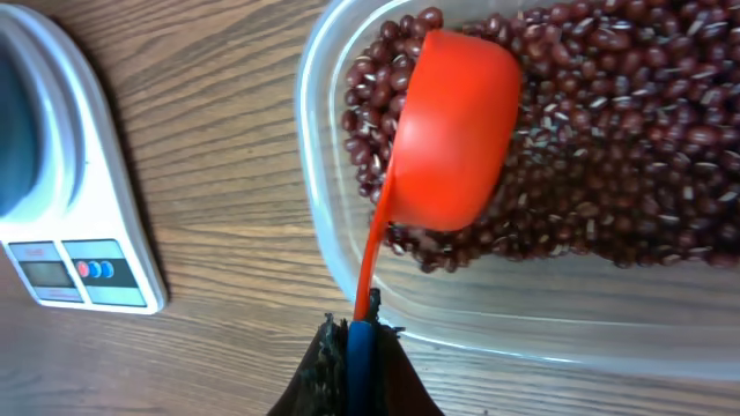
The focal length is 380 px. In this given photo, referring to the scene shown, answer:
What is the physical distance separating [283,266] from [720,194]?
0.662 ft

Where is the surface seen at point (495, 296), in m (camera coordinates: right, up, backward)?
(0.063, -0.044, -0.184)

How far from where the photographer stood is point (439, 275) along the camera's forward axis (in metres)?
0.193

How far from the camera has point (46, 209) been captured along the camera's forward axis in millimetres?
247

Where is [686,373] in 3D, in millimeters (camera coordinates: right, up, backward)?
(138, -72, -161)

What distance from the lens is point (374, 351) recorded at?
0.253ft

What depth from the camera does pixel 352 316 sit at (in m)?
0.220

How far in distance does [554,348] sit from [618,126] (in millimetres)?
108

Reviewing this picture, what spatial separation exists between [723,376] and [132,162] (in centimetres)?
34.2

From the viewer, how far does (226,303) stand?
10.12 inches

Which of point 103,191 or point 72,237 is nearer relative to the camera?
point 103,191

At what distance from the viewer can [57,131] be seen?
221 millimetres

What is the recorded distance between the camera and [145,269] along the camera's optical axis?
257 millimetres

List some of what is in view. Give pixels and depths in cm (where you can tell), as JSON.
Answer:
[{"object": "beans", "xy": [624, 139], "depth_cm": 13.2}, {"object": "clear tub", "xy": [520, 312]}, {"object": "orange-red scoop", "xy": [453, 128]}]

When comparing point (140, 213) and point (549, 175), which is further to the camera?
point (140, 213)

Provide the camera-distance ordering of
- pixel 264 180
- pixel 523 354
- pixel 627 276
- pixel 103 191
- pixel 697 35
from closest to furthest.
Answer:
1. pixel 697 35
2. pixel 627 276
3. pixel 523 354
4. pixel 264 180
5. pixel 103 191

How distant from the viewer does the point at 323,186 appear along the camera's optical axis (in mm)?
121

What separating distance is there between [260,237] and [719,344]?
22.8 centimetres
